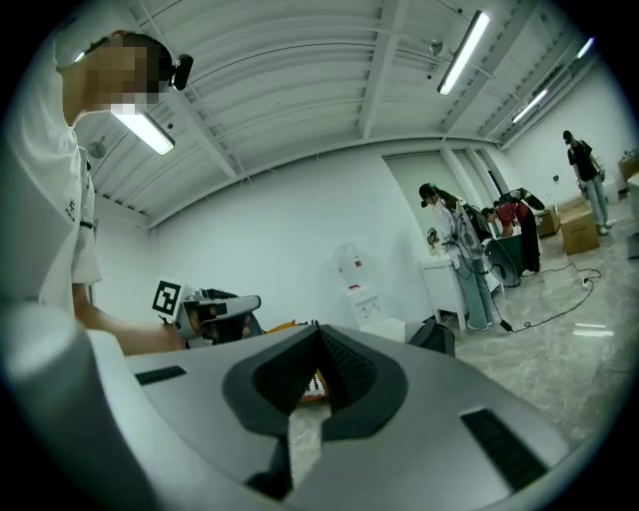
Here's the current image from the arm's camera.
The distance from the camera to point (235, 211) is 6 ft.
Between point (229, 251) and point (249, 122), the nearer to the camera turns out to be point (249, 122).
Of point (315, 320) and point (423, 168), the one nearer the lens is point (315, 320).
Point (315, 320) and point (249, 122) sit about 8 ft from each other.
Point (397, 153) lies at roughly 7 ft from the camera.
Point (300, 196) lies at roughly 6 ft from the camera.
